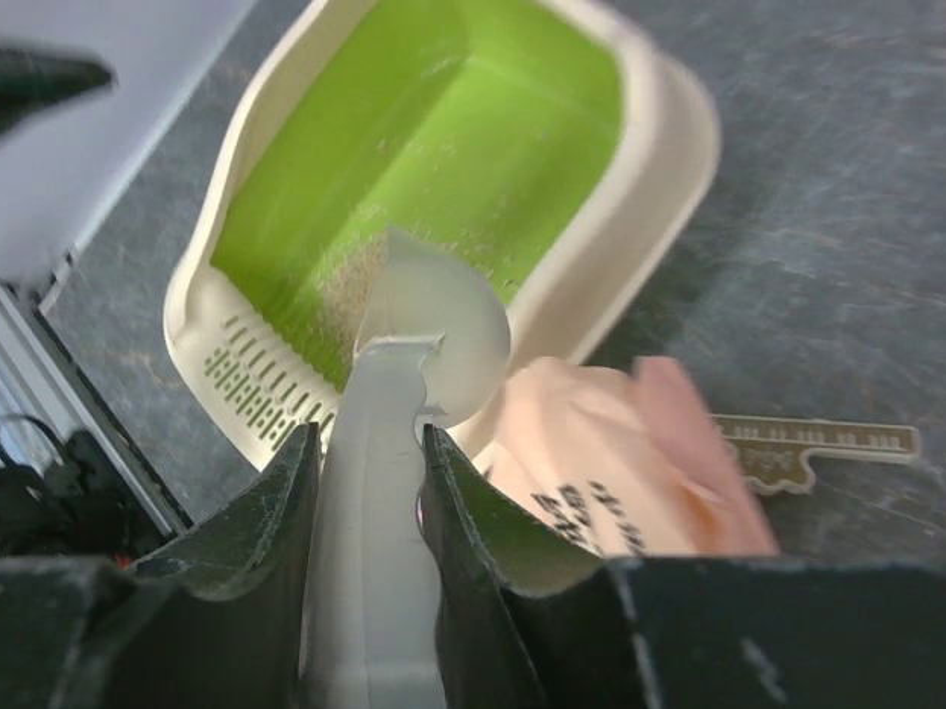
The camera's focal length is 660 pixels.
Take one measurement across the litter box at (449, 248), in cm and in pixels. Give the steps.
Actual size ~ 26.7 cm
Endpoints: (243, 98), (589, 351)
Size in the image = sqrt((589 - 243)**2 + (351 - 98)**2) = 429 px
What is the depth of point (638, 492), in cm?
21.9
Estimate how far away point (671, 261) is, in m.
0.439
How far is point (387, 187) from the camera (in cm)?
53.0
